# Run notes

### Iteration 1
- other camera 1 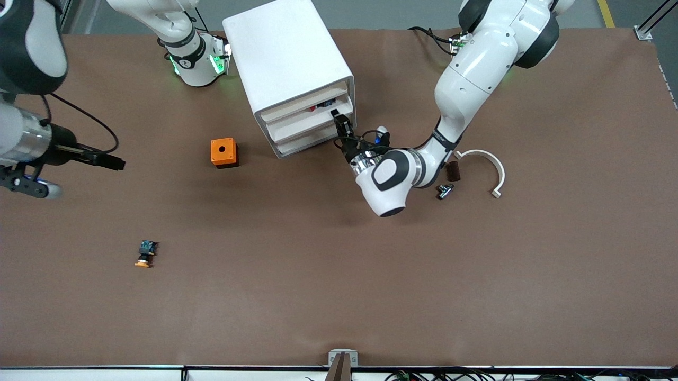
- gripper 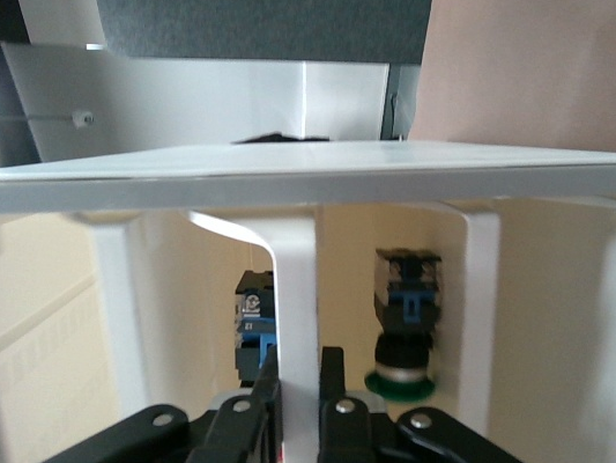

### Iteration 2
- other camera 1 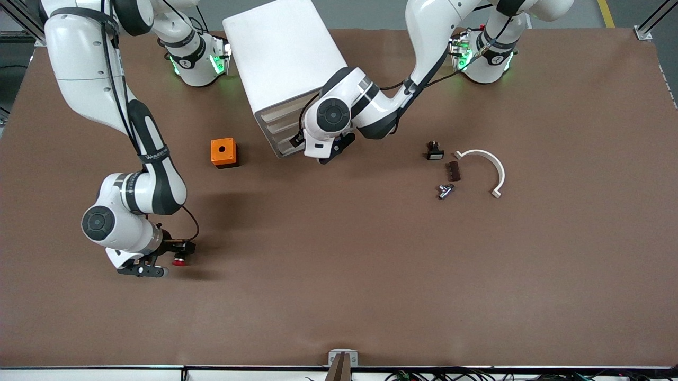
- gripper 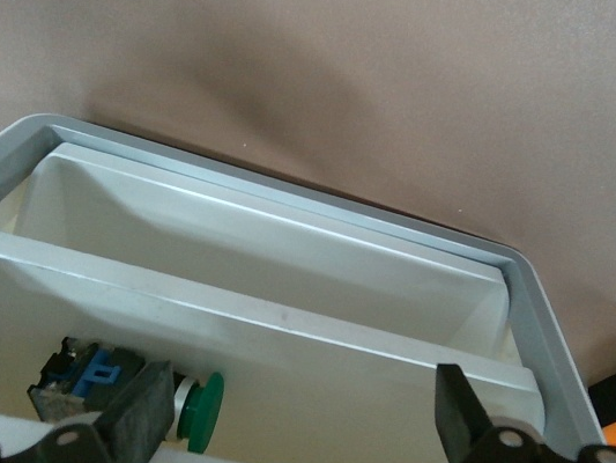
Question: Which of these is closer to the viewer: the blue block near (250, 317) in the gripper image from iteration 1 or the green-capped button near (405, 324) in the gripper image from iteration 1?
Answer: The blue block.

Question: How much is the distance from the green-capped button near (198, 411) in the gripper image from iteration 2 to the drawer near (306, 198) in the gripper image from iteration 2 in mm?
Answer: 115 millimetres.

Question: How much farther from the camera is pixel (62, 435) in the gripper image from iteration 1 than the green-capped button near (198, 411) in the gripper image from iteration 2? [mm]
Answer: 39 millimetres.

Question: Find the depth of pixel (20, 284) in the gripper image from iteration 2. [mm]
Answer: 187 millimetres.

